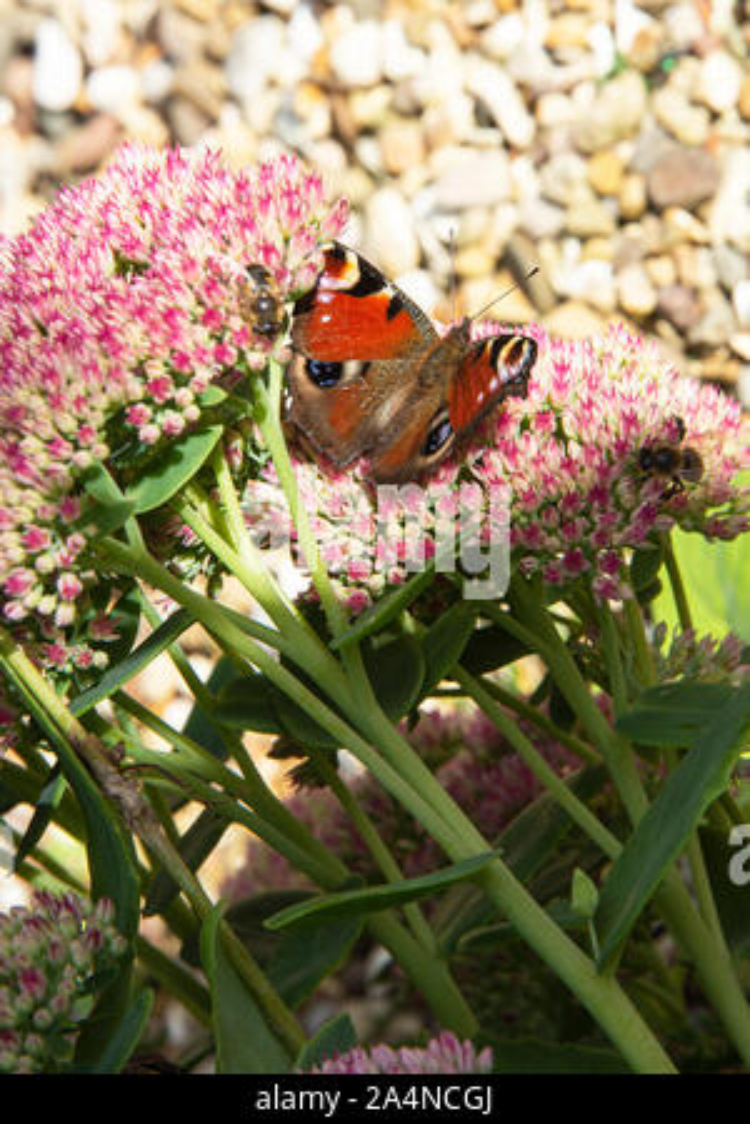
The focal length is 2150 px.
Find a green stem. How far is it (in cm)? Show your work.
Position in the image: (436, 825)
Opposite edges: (111, 540), (671, 1065)
Apparent size = sqrt((671 - 111)**2 + (1065 - 540)**2) = 768 px
Actual size ~ 16.6 cm
Distance = focal length * actual size / apparent size = 2150 * 16.6 / 768 = 46.5 cm
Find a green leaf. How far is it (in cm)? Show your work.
Position in the image: (378, 895)
Opposite edges: (268, 925), (493, 860)
Apparent size = sqrt((493 - 268)**2 + (925 - 860)**2) = 234 px
Actual size ~ 4.8 cm
Distance = focal length * actual size / apparent size = 2150 * 4.8 / 234 = 44.1 cm
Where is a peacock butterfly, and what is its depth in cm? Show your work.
Position in the image: (391, 373)
Opposite edges: (293, 330), (486, 413)
Apparent size = sqrt((486 - 293)**2 + (413 - 330)**2) = 210 px
Actual size ~ 5.1 cm
Distance = focal length * actual size / apparent size = 2150 * 5.1 / 210 = 52.2 cm
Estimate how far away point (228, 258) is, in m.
0.50
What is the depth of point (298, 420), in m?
0.52
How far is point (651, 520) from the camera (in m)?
0.50
